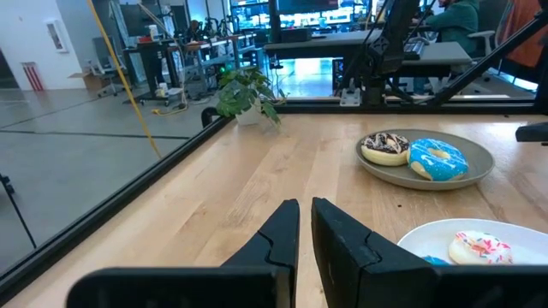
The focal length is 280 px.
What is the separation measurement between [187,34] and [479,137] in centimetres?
366.7

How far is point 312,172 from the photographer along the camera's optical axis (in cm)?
44.3

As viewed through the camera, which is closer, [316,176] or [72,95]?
[316,176]

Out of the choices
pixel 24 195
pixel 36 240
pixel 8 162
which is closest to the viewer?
pixel 36 240

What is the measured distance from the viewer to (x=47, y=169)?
2.232 meters

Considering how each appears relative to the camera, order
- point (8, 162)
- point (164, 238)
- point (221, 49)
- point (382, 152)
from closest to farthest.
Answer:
point (164, 238) → point (382, 152) → point (8, 162) → point (221, 49)

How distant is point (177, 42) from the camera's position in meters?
3.399

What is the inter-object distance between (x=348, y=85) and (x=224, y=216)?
1.885 feet

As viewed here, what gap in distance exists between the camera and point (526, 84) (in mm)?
3151

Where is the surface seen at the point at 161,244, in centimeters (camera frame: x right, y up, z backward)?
(-13.5, -10.3, -32.3)

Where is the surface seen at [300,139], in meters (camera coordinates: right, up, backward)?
(0.048, 0.033, -0.565)

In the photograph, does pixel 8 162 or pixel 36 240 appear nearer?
pixel 36 240

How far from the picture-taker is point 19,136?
304.5 cm

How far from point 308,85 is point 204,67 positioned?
4.852 ft

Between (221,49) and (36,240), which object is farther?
(221,49)

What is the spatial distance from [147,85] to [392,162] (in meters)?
4.058

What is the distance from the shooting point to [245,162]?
19.40 inches

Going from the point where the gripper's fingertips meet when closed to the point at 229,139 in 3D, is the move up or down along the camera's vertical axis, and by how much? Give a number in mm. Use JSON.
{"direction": "up", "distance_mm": 54}

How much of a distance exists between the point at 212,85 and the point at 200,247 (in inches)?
146.31

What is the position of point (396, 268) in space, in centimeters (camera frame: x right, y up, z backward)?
(2.4, -2.3, -5.6)

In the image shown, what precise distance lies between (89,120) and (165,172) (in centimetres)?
361.7

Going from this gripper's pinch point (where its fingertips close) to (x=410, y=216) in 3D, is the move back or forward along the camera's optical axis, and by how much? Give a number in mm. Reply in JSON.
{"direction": "forward", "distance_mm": 221}

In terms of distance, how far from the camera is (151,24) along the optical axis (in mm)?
3469

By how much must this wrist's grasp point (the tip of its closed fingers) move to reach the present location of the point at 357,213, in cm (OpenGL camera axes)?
(9.1, -5.2, -23.5)

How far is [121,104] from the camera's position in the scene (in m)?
3.932

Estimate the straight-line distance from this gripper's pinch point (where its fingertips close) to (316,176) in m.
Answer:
0.326

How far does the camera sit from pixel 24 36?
4134mm
